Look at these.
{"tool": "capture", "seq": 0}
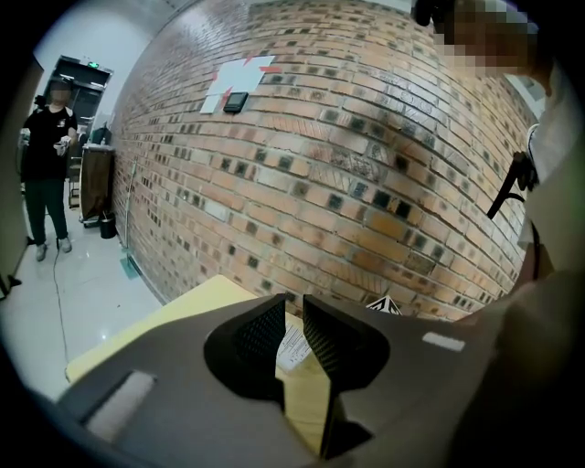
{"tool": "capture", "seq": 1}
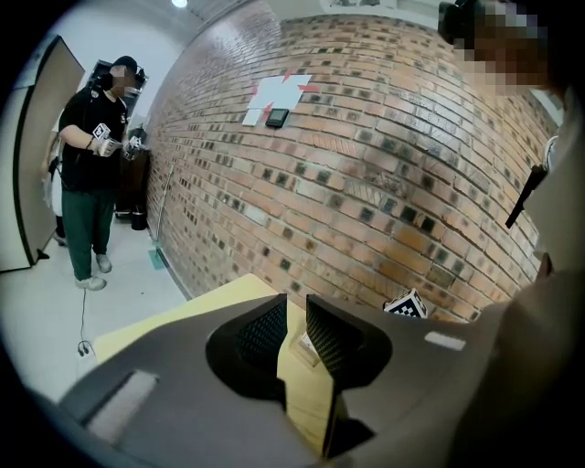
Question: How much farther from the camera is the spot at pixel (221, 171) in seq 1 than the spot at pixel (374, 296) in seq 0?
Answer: 25.4 cm

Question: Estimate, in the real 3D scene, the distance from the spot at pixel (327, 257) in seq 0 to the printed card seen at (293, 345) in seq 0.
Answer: 26.7 cm

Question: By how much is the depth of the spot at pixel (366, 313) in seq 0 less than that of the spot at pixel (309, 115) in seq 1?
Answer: 37.6 cm

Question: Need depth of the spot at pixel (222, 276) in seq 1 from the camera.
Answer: 71.8 cm

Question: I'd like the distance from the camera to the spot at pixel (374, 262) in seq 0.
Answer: 38.2 cm

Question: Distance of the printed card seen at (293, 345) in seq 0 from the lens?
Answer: 29.0 cm

